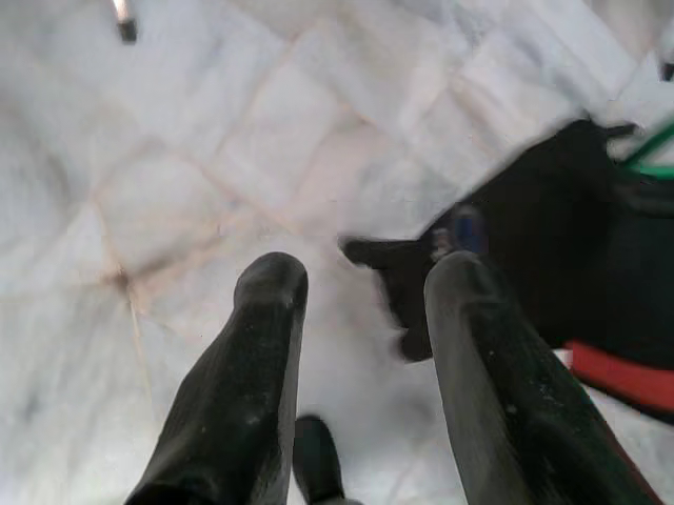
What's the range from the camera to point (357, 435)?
~63.8 cm
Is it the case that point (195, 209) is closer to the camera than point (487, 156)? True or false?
true
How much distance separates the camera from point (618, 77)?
~84.1 cm
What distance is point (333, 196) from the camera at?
~70.6 cm
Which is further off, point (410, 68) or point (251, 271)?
point (410, 68)
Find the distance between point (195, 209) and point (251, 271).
~60.6 cm
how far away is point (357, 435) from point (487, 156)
~53.4 cm
